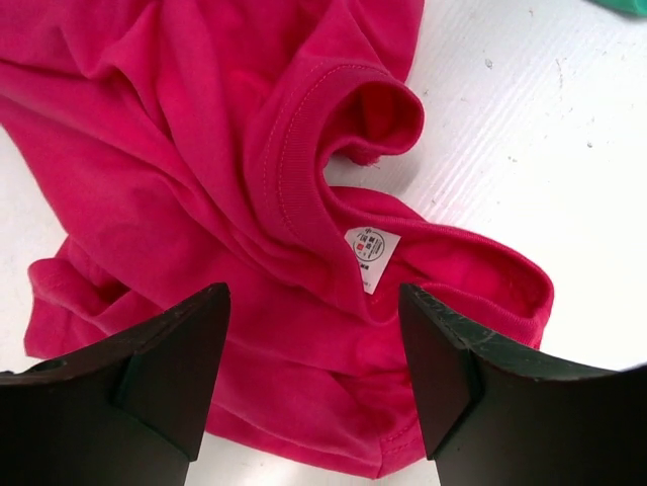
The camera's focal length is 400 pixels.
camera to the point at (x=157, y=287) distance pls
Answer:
18.3 cm
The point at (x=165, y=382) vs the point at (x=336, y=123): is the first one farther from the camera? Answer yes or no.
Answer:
No
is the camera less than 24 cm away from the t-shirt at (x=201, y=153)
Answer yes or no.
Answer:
Yes
